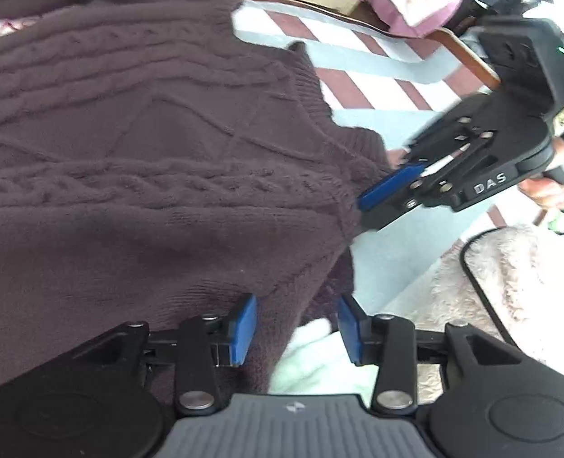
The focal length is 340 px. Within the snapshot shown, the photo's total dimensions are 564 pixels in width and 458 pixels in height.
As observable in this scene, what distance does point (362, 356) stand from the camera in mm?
102

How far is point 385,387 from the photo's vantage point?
67mm

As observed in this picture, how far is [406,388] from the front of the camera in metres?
0.066

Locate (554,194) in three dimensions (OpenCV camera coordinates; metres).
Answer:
(0.226, -0.032, 0.214)

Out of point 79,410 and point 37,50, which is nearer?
point 79,410

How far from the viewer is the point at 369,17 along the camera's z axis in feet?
1.880

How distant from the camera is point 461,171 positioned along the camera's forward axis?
19.3cm

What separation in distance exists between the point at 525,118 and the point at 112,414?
25.4 centimetres

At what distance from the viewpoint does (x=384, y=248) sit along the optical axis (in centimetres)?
29.8

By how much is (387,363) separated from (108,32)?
28.0cm

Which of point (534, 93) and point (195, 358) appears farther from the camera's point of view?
point (534, 93)

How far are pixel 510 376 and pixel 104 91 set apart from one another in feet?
0.834

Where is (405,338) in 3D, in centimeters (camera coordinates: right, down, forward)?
(3.6, 3.2, 9.0)

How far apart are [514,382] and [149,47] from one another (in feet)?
0.962

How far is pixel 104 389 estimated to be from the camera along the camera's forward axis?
61 millimetres

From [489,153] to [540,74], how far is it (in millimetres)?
71

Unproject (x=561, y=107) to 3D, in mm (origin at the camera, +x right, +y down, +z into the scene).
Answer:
(188, -85, 159)

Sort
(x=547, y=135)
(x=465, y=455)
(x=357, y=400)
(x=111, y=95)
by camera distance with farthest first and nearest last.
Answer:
(x=111, y=95) > (x=547, y=135) > (x=357, y=400) > (x=465, y=455)

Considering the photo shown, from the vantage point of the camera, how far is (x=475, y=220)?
0.403 meters

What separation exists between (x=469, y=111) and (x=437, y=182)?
0.074m

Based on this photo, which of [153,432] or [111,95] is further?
[111,95]

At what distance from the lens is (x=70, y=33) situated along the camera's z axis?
0.186 m

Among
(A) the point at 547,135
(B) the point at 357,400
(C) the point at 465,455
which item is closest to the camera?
(C) the point at 465,455
